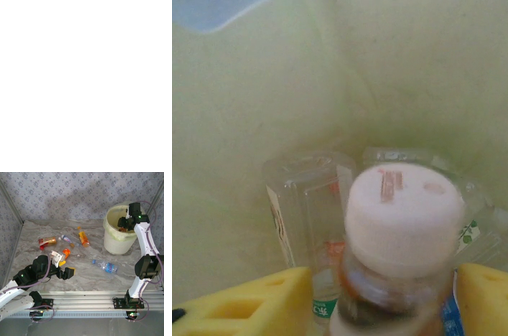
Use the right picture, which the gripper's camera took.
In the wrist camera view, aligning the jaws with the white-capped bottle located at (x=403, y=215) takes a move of 0.01 meters right and 0.03 meters up.
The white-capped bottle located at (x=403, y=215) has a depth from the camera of 0.08 meters.
